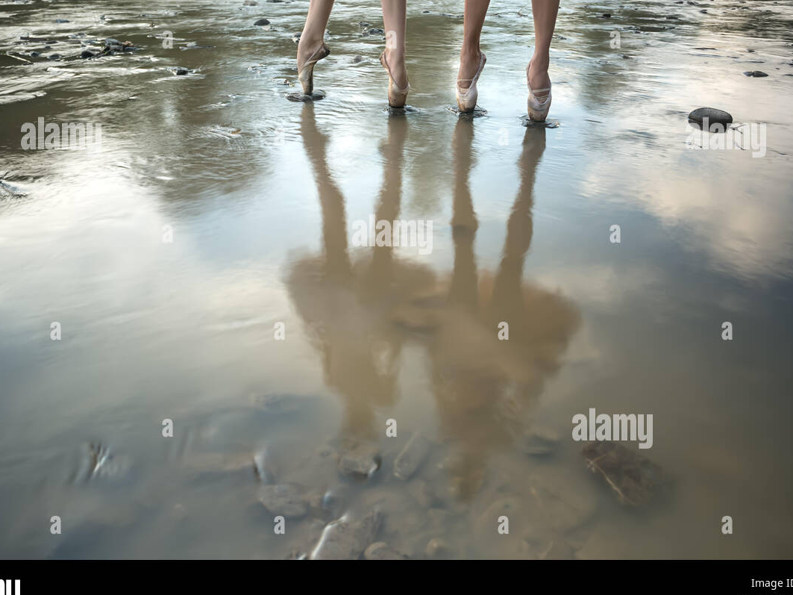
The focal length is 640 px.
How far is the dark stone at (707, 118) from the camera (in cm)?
296.5
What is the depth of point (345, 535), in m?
1.01
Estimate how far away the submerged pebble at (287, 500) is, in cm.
106.6
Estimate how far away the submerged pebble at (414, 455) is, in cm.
115.1
